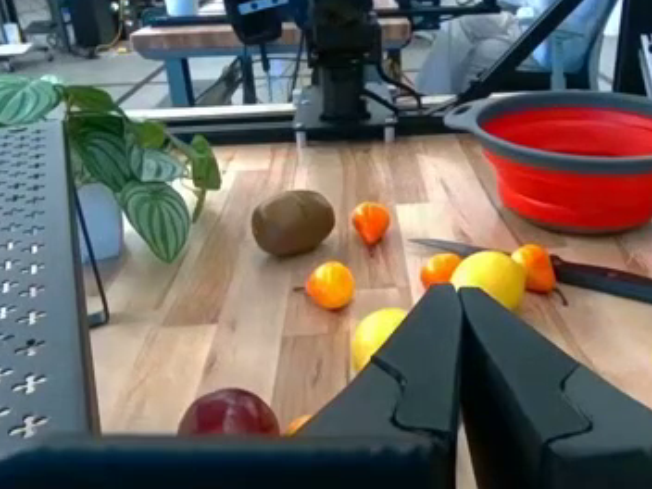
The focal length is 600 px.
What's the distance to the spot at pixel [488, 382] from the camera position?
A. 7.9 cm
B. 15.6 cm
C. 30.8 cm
A. 7.9 cm
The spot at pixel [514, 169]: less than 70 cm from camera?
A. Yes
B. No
A. Yes
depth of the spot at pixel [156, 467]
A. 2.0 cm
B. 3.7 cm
B. 3.7 cm
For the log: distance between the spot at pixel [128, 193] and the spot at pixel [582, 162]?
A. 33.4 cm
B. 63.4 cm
A. 33.4 cm
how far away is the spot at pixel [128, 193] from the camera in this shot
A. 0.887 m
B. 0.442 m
B. 0.442 m
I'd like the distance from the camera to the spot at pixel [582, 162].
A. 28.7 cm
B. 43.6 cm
B. 43.6 cm
